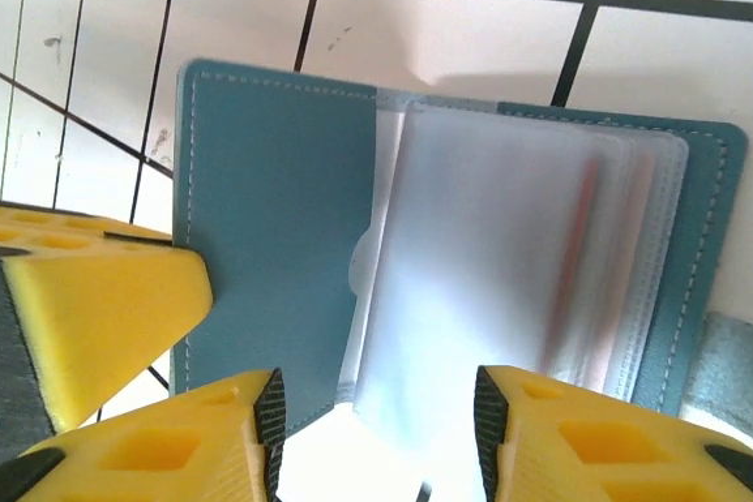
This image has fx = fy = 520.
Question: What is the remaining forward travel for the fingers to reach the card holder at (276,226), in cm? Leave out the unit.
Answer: 4.8

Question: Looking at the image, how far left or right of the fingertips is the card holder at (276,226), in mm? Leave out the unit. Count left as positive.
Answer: 26

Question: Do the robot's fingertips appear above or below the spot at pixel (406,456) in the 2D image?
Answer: above

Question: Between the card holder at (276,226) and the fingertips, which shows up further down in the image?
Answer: the fingertips

